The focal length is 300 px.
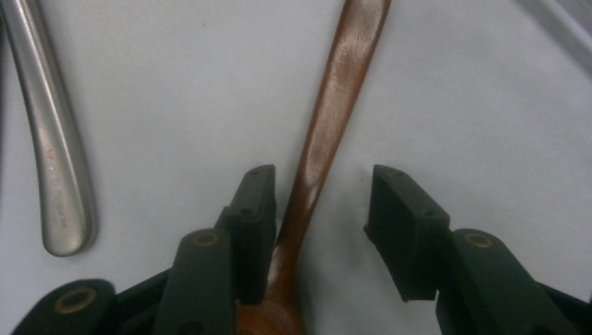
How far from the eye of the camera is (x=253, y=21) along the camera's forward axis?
114mm

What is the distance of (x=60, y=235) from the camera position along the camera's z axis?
0.112 meters

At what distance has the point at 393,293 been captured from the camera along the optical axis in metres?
0.115

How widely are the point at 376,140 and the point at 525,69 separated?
0.201 feet

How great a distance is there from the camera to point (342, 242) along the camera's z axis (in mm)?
115

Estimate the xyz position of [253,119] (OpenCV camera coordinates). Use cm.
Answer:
(-1.6, -1.8, 11.5)

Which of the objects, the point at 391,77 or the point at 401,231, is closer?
the point at 401,231

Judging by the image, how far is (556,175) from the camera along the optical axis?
113mm

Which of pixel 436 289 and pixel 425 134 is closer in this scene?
pixel 436 289

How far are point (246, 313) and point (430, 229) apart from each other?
56 mm

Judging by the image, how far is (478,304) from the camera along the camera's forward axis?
0.169 feet

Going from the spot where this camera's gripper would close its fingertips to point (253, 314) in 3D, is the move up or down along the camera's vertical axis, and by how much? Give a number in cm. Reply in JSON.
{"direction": "down", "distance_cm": 3.6}

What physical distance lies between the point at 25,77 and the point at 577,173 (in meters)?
0.207

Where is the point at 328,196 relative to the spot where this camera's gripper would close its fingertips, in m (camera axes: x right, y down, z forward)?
(0.004, 0.004, 0.002)

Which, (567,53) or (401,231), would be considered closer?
(401,231)

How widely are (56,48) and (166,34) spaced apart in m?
0.043

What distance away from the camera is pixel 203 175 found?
0.116m

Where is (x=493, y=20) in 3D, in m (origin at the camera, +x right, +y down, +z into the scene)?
(0.074, -0.055, 0.112)

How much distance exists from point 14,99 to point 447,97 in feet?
0.542

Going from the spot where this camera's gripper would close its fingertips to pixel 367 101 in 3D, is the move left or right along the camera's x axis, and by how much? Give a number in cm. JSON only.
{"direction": "right", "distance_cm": 1.8}

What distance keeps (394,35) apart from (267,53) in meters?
0.048

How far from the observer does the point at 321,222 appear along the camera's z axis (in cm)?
11.5

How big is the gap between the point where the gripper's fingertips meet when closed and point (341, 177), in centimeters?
0.9

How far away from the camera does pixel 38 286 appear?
0.388ft

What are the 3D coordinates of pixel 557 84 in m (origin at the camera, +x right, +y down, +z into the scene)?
(0.097, -0.031, 0.112)
